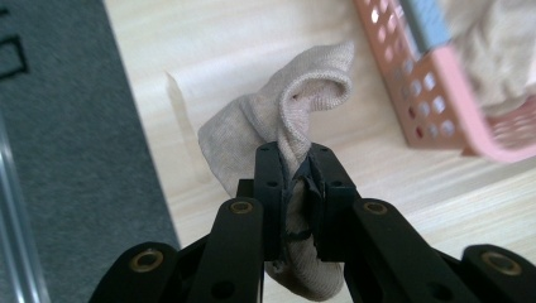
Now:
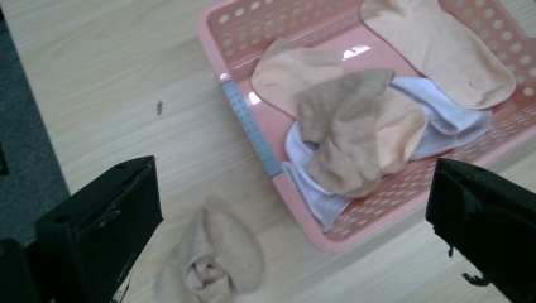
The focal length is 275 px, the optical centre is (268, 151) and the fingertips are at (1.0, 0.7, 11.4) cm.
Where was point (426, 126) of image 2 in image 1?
out of view
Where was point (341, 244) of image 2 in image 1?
[514, 154]
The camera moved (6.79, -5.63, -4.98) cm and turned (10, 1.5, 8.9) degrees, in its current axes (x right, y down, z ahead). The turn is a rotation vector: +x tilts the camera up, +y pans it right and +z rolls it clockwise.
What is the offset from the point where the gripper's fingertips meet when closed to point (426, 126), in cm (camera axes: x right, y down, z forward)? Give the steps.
Match in image 1: out of view, so can't triangulate
Estimated depth: about 27.7 cm
Right of the camera: about 16.1 cm
Down from the camera: about -2.5 cm
Offset = (right, down, depth) - fingertips = (16.1, -2.5, 27.7) - (1.0, 0.7, 11.4) = (15.1, -3.2, 16.3) cm
Would closing now pinch that exact spot? no
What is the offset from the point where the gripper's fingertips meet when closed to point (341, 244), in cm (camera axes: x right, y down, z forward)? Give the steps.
Match in image 1: (514, 154)
Lens distortion: small
Corrected for the turn = (514, 154) rotated by (-10, -1.5, -8.9) degrees = (504, 164)
Parallax in x = 504 - 341 = 163 px
Pixels from centre = 504 - 268 = 236 px
Depth = (focal length * move right - pixels from centre * move ahead) / parallax = (275 * 6.79 - 236 * (-4.98)) / 163 = (1867.25 - (-1175.28)) / 163 = 3042.53 / 163 = 18.7 cm
Right of the camera = (x - centre x) * depth / focal length = (341 - 268) * 18.7 / 275 = 5.0 cm
Down from the camera = (y - centre y) * depth / focal length = (244 - 151) * 18.7 / 275 = 6.3 cm
Offset = (right, down, depth) - fingertips = (5.0, 6.3, 18.7) - (1.0, 0.7, 11.4) = (4.0, 5.6, 7.3) cm
Would closing now pinch that exact spot? no
